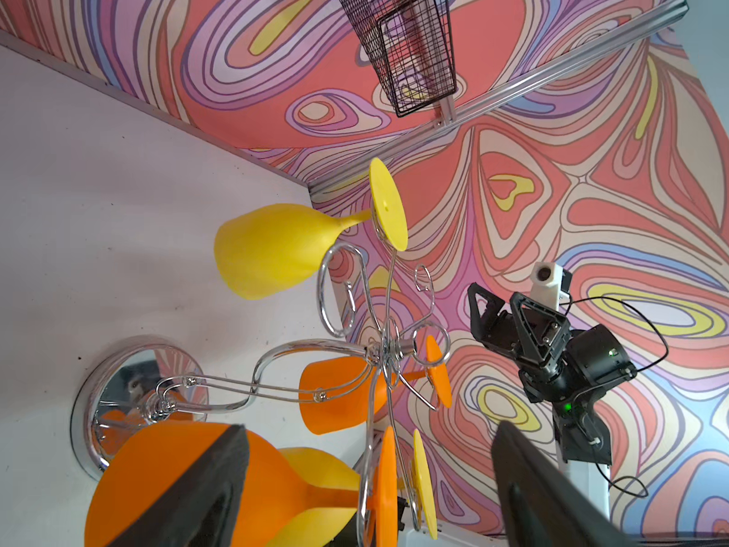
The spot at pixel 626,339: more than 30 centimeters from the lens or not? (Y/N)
Y.
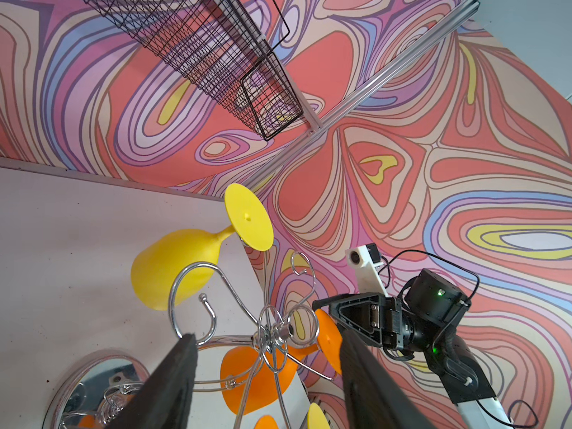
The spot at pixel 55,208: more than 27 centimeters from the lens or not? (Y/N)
Y.
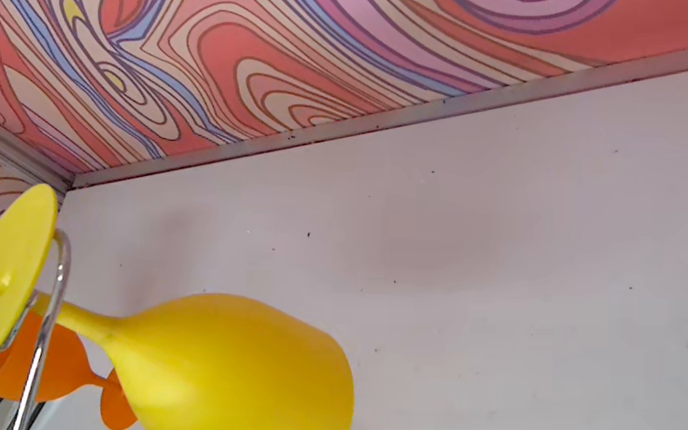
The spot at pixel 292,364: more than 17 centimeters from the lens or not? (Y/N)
Y.
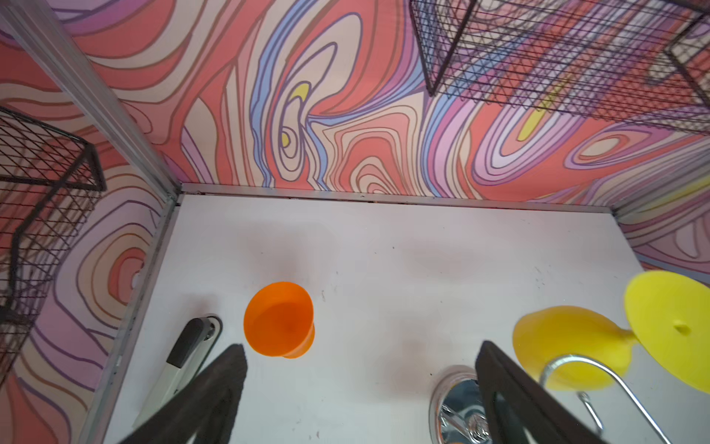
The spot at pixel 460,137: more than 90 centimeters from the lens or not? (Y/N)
N.
